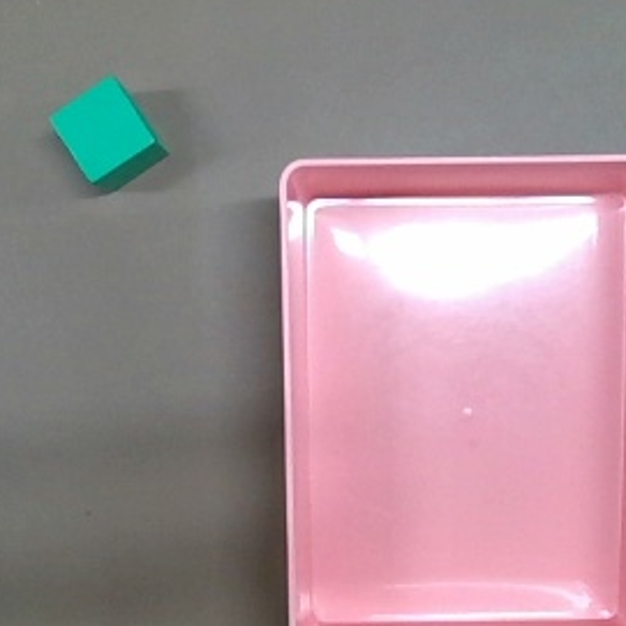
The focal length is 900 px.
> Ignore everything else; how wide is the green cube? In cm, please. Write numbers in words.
five centimetres
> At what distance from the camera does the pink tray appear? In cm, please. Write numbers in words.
sixty-one centimetres
